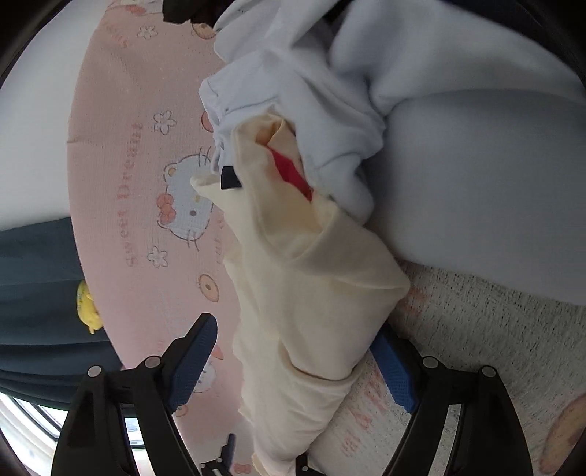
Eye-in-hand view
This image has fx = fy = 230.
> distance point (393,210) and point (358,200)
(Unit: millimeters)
14 mm
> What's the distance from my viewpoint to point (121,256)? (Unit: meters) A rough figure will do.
0.43 m
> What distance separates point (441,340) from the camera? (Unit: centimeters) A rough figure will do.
7 cm
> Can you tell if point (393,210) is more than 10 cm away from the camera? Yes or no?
no
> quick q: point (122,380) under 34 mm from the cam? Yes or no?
no
